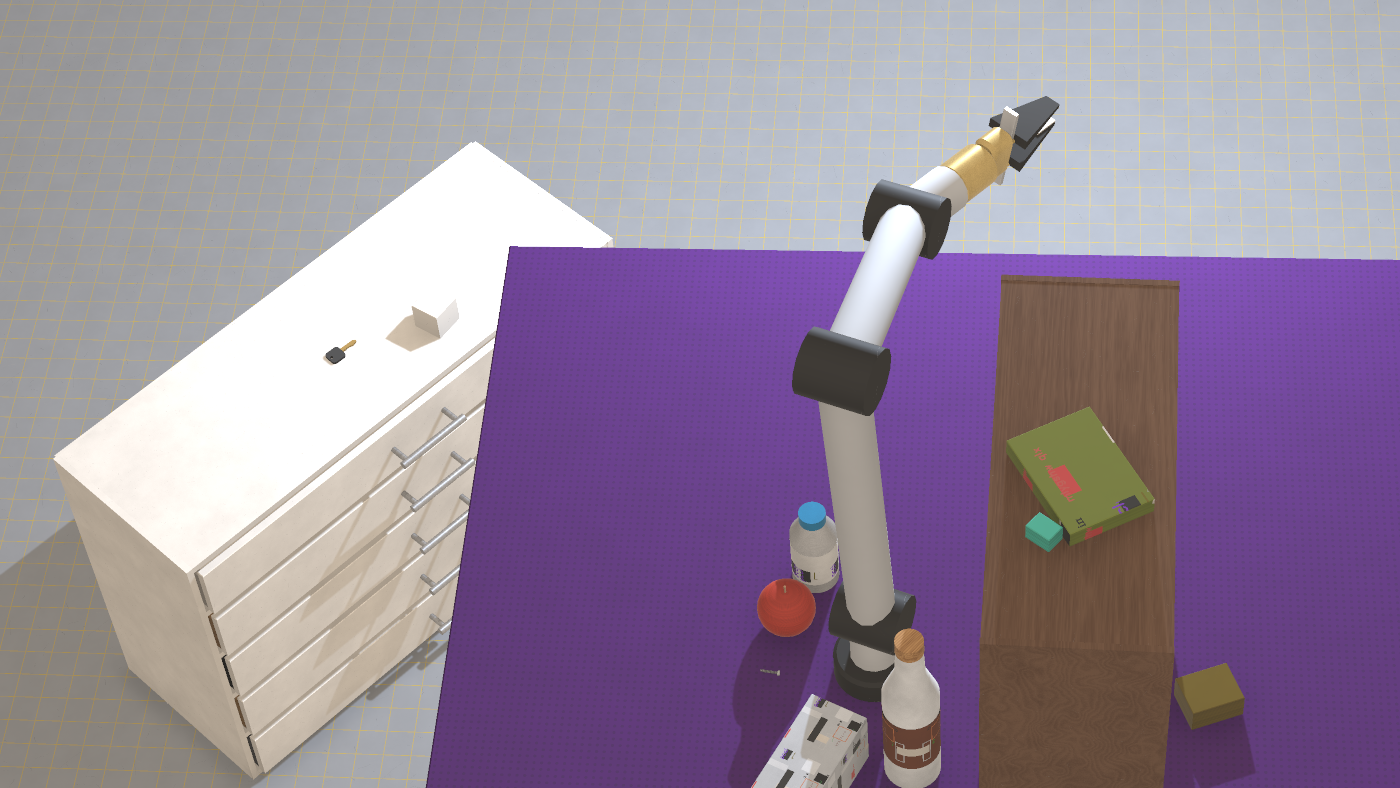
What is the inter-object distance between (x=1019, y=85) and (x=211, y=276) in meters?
1.323

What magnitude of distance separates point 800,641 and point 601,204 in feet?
5.521

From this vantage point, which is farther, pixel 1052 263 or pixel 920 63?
pixel 920 63

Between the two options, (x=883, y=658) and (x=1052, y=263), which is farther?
(x=1052, y=263)

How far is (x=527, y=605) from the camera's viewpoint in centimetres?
357.1

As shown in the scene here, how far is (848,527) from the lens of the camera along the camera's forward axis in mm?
3214

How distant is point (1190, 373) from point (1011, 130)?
46.1cm

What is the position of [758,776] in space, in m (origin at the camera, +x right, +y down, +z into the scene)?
(0.060, 0.394, 3.323)

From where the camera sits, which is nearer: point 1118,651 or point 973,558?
point 1118,651

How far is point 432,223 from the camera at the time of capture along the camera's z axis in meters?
4.417

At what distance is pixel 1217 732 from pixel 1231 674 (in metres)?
0.063

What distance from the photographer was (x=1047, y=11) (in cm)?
528.2

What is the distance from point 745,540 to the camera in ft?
11.834

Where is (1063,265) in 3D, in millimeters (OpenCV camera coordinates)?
(432, -153, 3831)

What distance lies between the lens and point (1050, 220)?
196.60 inches

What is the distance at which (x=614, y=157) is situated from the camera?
5.140 m

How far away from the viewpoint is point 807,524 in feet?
11.406
